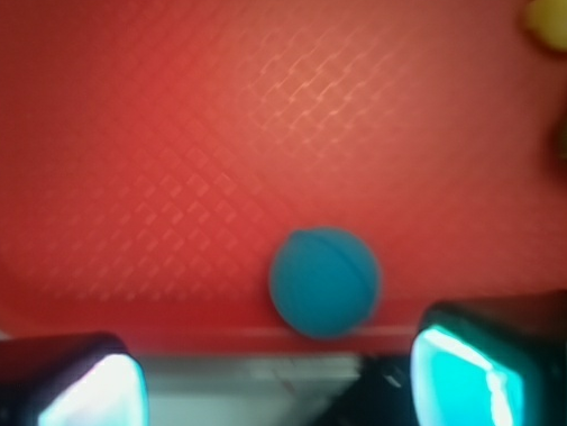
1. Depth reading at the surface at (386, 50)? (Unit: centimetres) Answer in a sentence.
The camera is separated from the surface at (386, 50) by 17 cm.
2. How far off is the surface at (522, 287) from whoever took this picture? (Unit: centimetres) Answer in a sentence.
The distance from the camera to the surface at (522, 287) comes out to 17 cm.
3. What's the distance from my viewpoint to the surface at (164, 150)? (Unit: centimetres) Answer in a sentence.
Relative to the camera, the surface at (164, 150) sits at a depth of 17 cm.
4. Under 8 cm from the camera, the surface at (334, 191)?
no
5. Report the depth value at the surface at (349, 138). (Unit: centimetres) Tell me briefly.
The surface at (349, 138) is at a depth of 17 cm.
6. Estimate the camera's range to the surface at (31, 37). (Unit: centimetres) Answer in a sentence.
Measured from the camera, the surface at (31, 37) is 17 cm away.
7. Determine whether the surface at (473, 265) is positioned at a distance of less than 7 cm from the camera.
no
